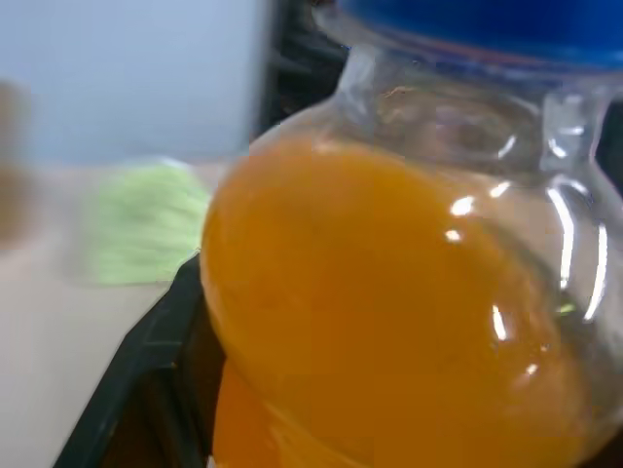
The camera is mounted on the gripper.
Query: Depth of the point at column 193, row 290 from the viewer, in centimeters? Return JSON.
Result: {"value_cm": 6.6}
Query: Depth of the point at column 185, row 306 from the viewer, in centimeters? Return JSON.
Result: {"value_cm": 6.3}
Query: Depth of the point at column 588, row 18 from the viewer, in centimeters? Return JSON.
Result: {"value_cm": 7.5}
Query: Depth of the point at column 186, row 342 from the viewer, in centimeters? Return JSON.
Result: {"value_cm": 5.9}
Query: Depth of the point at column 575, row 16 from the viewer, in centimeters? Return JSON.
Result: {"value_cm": 7.4}
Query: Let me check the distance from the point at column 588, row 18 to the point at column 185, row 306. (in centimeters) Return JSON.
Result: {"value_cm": 9.4}
